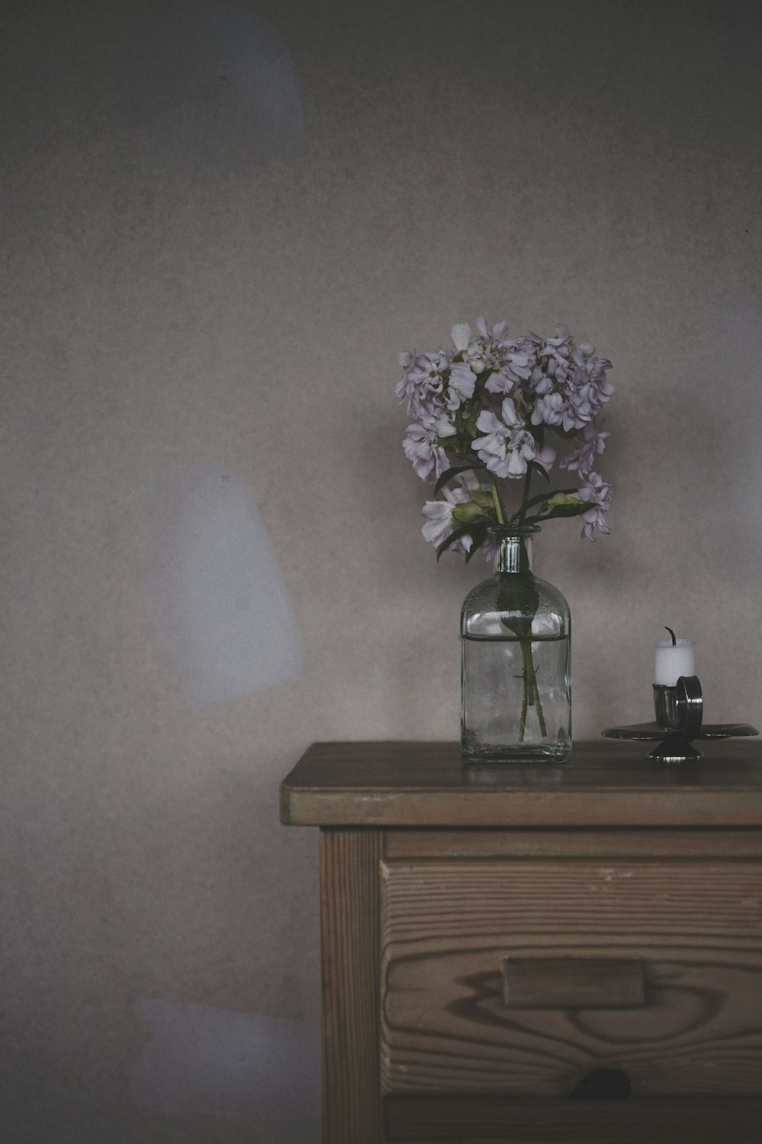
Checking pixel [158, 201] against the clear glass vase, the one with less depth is the clear glass vase.
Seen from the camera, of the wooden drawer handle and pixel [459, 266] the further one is pixel [459, 266].
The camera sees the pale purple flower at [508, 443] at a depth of 88.3 cm.
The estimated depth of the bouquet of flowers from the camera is 88.0 cm.
